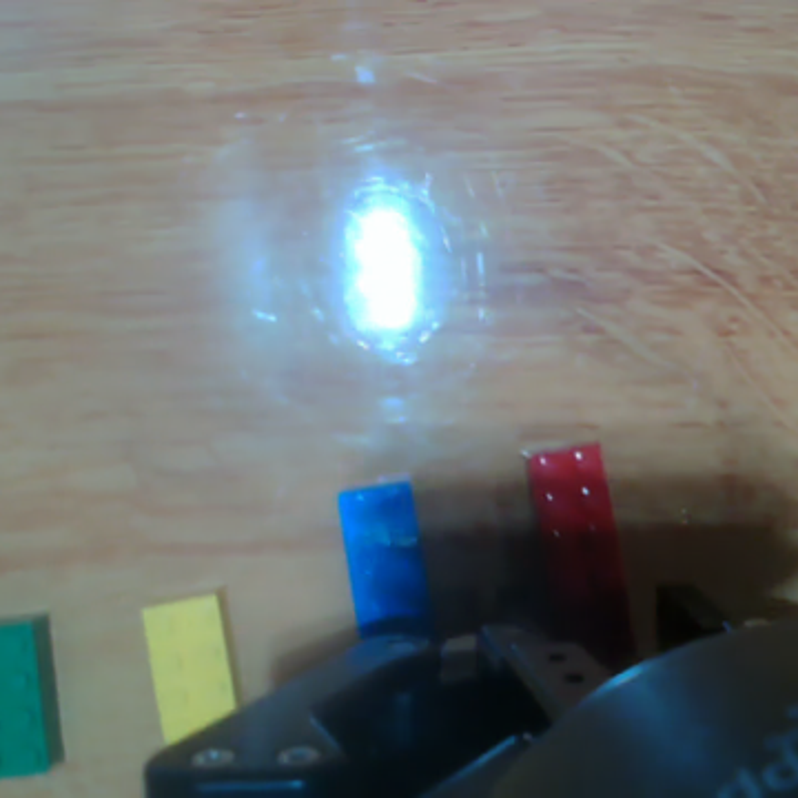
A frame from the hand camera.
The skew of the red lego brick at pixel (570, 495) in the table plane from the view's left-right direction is 79 degrees.
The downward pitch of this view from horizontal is 89 degrees.
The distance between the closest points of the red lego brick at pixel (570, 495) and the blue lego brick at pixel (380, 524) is 26 mm.
